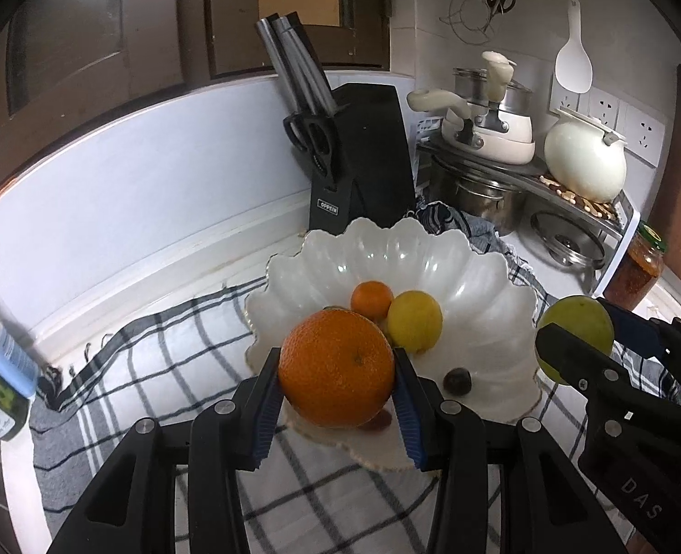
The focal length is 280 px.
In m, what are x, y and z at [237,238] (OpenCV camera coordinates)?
(-0.150, -0.056, 0.389)

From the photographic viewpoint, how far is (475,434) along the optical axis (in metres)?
0.062

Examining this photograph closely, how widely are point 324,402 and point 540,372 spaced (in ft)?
0.944

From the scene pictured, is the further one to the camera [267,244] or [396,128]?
[267,244]

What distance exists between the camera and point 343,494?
17.6 centimetres

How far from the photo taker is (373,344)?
0.330ft

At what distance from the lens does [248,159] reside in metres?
0.349

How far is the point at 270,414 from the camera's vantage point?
83mm

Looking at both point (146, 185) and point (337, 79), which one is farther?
point (337, 79)

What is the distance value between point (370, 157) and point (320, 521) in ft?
1.244

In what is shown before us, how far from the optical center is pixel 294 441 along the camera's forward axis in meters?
0.213

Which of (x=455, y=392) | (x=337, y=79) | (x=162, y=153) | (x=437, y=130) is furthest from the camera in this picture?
(x=437, y=130)

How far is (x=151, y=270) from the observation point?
322mm

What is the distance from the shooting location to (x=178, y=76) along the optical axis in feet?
0.757

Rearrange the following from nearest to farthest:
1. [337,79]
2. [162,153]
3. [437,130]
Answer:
[162,153]
[337,79]
[437,130]

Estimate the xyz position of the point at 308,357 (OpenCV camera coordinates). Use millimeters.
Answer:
(-11, 27, 92)

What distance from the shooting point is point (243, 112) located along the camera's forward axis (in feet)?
0.995

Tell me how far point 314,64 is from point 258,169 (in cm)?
18.6

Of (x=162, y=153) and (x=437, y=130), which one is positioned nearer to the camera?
(x=162, y=153)

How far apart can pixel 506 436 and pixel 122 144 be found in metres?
0.398

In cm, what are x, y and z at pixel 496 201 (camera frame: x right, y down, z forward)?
(25.4, -12.3, 39.5)

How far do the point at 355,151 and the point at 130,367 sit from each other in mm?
374

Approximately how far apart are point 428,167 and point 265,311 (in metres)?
0.415
